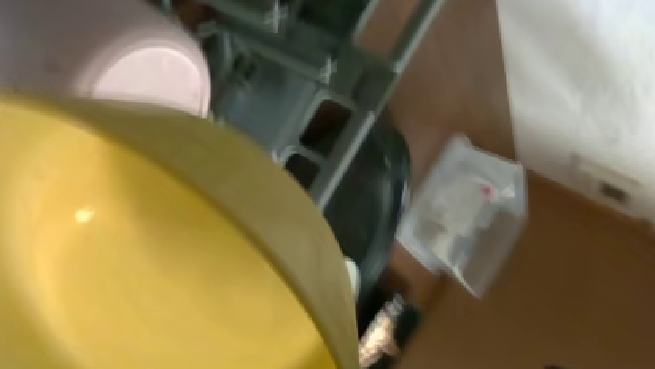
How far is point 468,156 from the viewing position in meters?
0.739

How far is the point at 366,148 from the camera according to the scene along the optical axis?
53.8 cm

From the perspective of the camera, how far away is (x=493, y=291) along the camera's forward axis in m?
1.132

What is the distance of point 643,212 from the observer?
1.035 meters

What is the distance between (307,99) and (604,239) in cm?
99.5

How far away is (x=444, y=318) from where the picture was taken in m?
1.158

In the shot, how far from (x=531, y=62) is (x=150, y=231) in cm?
72.5

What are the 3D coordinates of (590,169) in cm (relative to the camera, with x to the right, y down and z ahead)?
(51.9, -3.0, 98.4)

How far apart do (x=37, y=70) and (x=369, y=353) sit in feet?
2.702

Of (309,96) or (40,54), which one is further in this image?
(309,96)

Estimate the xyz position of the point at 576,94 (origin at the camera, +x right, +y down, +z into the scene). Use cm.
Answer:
(37.7, -13.6, 76.5)

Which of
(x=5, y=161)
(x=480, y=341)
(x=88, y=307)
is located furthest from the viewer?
(x=480, y=341)

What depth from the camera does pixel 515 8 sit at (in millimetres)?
656

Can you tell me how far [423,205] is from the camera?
74.0 cm

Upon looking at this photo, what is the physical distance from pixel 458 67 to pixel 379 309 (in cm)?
40.0

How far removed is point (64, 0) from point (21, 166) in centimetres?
5.5

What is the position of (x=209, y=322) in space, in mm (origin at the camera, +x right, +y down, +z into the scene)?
(-34, 40, 151)

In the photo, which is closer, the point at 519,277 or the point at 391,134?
the point at 391,134

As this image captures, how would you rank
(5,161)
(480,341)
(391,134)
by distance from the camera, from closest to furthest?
(5,161) < (391,134) < (480,341)

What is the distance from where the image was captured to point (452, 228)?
716 millimetres

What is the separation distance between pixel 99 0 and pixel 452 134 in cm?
62.0

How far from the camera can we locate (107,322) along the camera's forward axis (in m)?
0.152

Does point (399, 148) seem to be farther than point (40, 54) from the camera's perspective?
Yes
